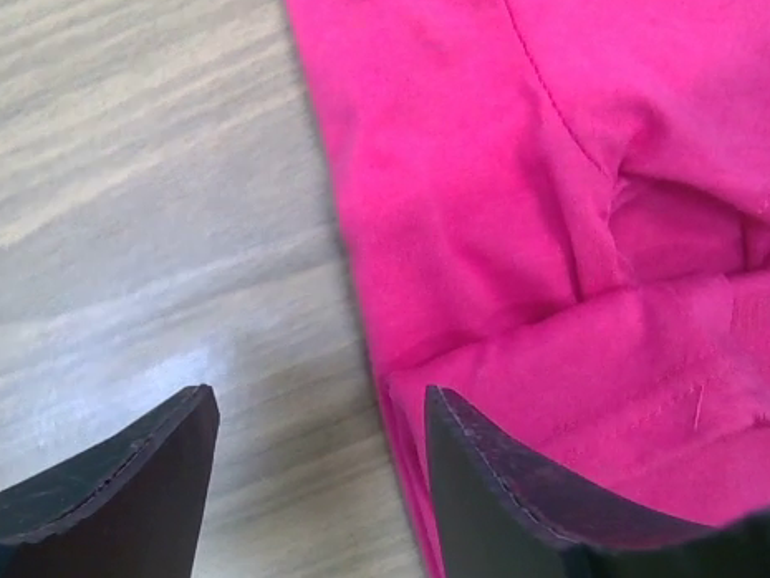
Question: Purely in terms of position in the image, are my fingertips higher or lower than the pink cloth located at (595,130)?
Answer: Lower.

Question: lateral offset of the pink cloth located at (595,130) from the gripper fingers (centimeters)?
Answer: 7.8 cm to the right.

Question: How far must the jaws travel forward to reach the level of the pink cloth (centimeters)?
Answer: 7.8 cm.

